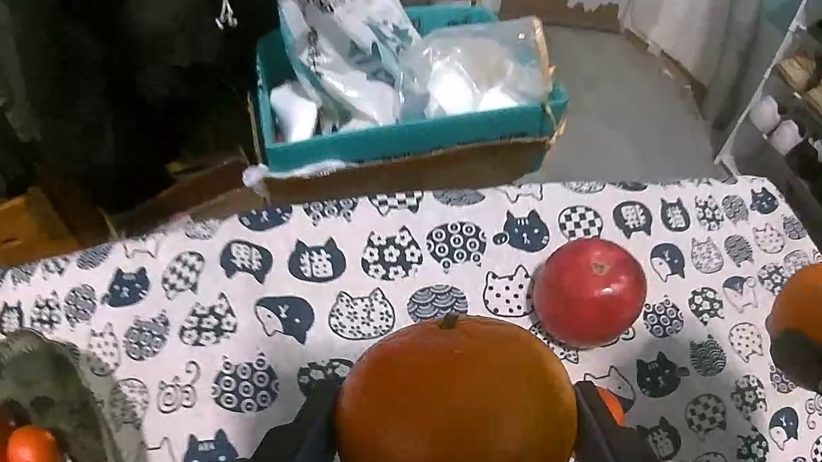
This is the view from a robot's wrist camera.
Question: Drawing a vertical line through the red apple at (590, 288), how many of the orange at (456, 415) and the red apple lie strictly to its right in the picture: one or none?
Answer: none

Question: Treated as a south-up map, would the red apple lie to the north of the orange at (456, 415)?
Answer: no

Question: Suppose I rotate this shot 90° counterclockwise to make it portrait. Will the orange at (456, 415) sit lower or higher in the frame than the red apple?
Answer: lower

